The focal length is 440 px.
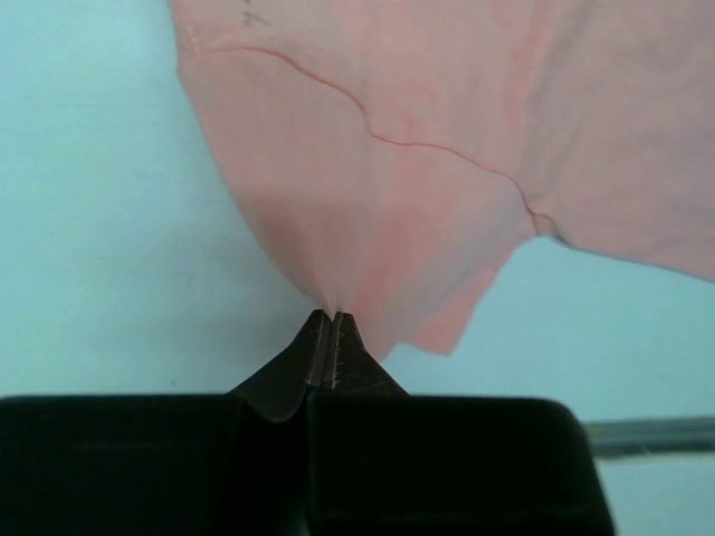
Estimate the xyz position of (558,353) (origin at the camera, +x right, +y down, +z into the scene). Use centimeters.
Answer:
(14.1, 5.5, 29.5)

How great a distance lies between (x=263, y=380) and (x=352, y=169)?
169 mm

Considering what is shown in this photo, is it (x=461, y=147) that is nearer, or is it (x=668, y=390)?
(x=461, y=147)

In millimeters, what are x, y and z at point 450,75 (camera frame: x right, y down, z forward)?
(53, -102, 225)

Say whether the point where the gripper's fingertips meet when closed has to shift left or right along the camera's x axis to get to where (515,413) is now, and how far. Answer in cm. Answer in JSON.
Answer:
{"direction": "right", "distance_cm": 1.8}

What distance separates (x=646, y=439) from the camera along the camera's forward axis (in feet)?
1.081

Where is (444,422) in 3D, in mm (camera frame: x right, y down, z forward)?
(7, 11, 32)

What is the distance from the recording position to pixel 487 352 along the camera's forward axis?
11.40 inches

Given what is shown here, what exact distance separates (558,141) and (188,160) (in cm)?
20.2

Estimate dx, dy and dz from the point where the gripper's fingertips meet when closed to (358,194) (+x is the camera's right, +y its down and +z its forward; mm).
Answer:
(10, -59, 92)

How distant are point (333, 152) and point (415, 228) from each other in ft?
0.201

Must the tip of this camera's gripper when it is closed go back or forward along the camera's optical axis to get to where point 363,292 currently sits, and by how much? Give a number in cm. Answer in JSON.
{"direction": "forward", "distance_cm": 10.4}

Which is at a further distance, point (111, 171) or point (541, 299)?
point (541, 299)

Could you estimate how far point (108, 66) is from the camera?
213 millimetres

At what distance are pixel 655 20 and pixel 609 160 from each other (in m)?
0.071

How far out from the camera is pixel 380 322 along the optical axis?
0.848 feet

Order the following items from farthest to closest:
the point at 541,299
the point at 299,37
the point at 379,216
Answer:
the point at 541,299, the point at 379,216, the point at 299,37

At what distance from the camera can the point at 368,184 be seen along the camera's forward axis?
24.0 cm

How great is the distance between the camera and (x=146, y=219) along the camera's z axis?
240mm

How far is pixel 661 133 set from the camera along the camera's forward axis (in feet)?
0.811

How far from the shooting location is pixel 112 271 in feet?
0.816

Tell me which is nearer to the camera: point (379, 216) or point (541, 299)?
point (379, 216)

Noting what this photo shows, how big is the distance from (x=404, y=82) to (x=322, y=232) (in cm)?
9.0

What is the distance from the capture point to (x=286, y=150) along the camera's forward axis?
232mm

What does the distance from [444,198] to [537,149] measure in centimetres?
5.9

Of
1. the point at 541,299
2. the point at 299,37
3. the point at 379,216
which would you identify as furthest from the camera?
the point at 541,299

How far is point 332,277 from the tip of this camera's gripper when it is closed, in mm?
103
